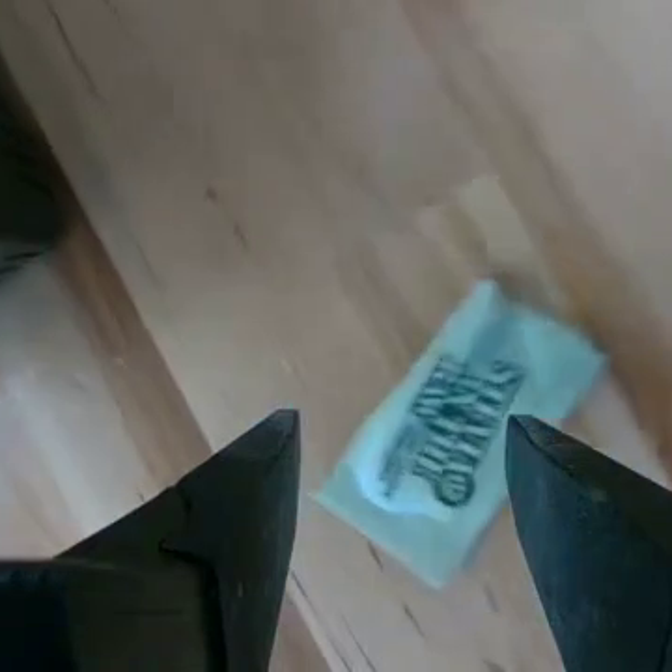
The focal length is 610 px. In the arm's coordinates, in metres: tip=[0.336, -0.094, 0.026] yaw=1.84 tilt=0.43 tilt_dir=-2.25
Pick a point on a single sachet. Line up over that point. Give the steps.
Single sachet: pixel (460, 454)
Where the gripper would land: (431, 429)
Error right in the picture: about 0.006 m
Error up in the picture: about -0.006 m
Picture right, in the arm's axes = (cos(yaw), sin(yaw)) = (cos(1.84), sin(1.84)) = (-0.266, 0.964)
Picture up, in the arm's axes = (-sin(yaw), cos(yaw)) = (-0.964, -0.266)
Move = error right * picture right + error up * picture up = 0.006 * (-0.266, 0.964) + (-0.006) * (-0.964, -0.266) = (0.004, 0.007) m
Goal = tip + move = (0.336, -0.094) + (0.004, 0.007) = (0.340, -0.087) m
Distance to move = sqrt(0.004^2 + 0.007^2) = 0.008 m
Lined up before the move (within 0.02 m)? 0.008 < 0.02, so yes
